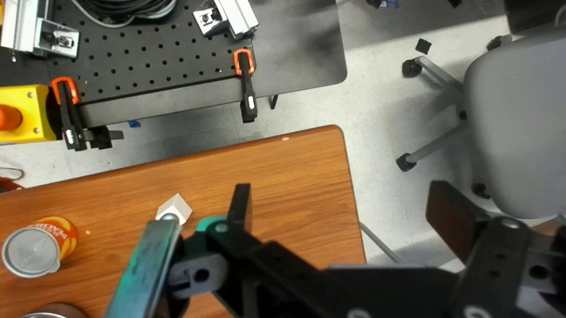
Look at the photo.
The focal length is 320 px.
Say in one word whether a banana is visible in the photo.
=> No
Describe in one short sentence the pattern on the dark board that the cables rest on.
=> It has a regular grid of small round holes.
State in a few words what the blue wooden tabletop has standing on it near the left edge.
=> The tabletop is brown; a can stands there.
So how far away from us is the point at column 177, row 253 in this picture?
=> 0.105 meters.
